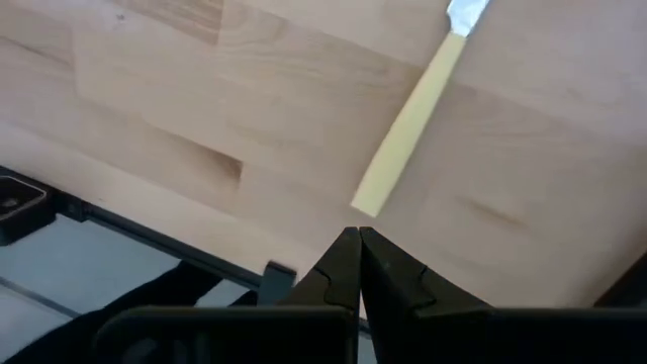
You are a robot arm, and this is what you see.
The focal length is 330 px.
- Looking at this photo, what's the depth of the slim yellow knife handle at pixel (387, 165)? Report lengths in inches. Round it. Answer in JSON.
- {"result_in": 8}
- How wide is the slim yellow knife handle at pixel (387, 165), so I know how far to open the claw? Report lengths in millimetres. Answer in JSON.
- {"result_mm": 15}
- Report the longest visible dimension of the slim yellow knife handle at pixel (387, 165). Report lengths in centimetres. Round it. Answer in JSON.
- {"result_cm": 11}
